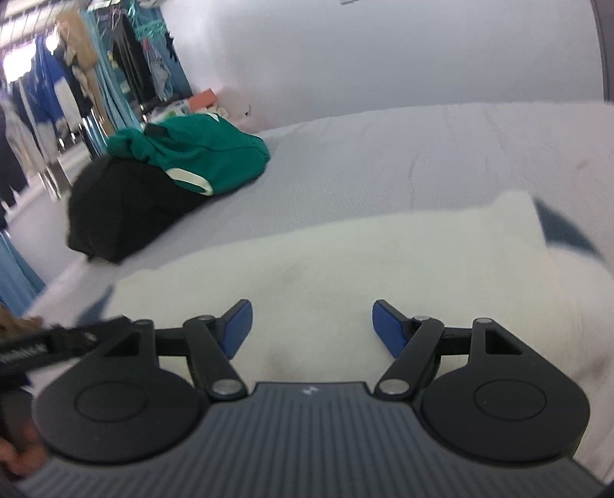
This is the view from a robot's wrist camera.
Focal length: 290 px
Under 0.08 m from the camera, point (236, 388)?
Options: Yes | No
Yes
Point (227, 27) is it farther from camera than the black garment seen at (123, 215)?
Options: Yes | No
Yes
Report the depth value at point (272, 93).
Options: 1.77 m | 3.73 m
1.77 m
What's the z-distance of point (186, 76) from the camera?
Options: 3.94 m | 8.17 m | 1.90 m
1.90 m
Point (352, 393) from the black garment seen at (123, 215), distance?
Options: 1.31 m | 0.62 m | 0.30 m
0.62 m
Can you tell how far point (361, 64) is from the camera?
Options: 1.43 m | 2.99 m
1.43 m
